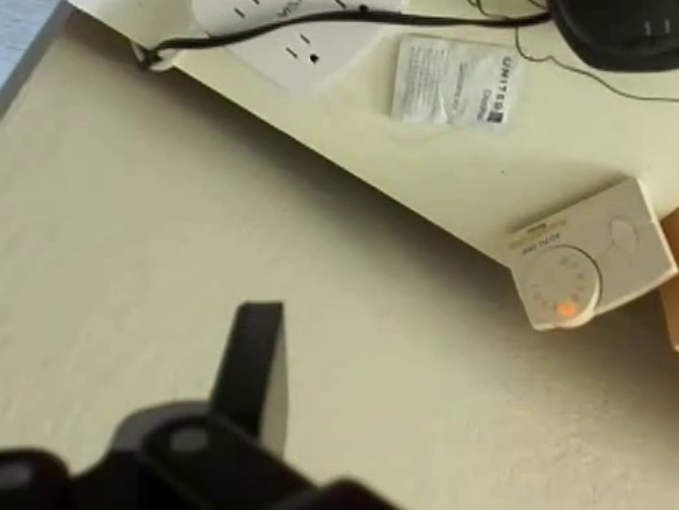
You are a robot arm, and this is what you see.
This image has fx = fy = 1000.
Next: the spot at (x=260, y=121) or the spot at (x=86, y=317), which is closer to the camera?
The spot at (x=86, y=317) is closer.

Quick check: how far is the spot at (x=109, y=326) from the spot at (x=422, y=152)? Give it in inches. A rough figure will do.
10 inches or so.

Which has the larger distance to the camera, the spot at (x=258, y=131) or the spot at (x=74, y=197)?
The spot at (x=258, y=131) sits farther back.

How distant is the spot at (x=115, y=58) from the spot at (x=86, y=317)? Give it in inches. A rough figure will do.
Around 9 inches.

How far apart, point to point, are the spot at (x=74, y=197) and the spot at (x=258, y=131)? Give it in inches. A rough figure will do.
Best guess: 6 inches.

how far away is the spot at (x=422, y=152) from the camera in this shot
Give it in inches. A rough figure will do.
Looks like 27 inches.

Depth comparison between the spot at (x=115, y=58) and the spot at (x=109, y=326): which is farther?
The spot at (x=115, y=58) sits farther back.

